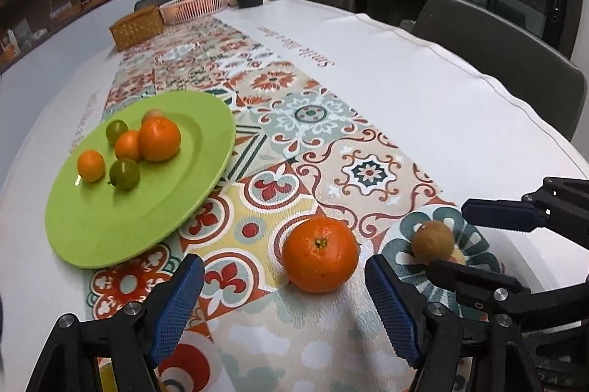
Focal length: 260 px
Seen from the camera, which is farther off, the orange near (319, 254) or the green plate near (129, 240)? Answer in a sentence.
Between the orange near (319, 254) and the green plate near (129, 240), the more distant from the lens is the green plate.
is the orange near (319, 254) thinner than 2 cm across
No
